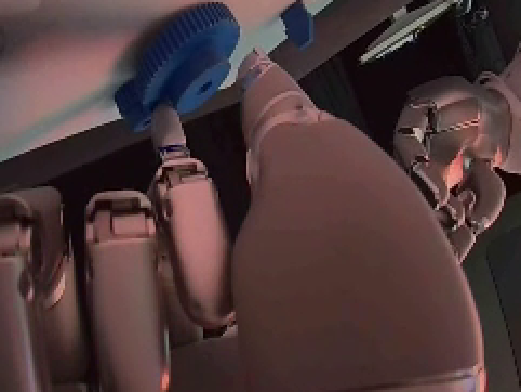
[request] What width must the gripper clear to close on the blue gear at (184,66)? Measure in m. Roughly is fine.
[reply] Roughly 0.04 m.
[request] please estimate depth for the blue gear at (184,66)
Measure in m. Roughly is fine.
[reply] Roughly 0.13 m.
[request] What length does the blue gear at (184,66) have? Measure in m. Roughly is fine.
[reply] Roughly 0.08 m.
